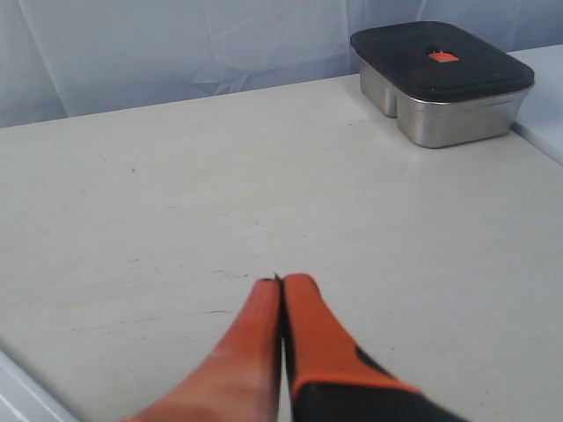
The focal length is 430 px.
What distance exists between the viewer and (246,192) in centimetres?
47.2

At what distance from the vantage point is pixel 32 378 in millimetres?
308

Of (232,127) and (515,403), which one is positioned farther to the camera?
(232,127)

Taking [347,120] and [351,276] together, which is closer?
[351,276]

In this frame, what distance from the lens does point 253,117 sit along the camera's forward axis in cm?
61.3

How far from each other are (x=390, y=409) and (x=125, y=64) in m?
0.684

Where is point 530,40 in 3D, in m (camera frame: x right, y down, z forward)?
(0.432, -0.264, 0.759)

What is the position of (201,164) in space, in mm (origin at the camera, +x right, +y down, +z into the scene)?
(-94, -33, 520)

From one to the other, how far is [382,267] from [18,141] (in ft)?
1.656

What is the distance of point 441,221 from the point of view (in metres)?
0.417

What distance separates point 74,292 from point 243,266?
0.469 feet

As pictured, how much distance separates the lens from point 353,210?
0.437m

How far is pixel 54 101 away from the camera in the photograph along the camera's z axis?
671 mm

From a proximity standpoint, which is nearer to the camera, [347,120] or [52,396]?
[52,396]

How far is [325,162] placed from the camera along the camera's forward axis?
1.679 feet

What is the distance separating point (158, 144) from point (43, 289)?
9.56 inches

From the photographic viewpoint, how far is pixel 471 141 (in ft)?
1.735

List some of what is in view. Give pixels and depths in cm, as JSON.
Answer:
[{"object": "tray", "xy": [16, 390], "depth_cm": 30.0}, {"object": "dark lid", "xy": [439, 80], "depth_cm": 48.2}]
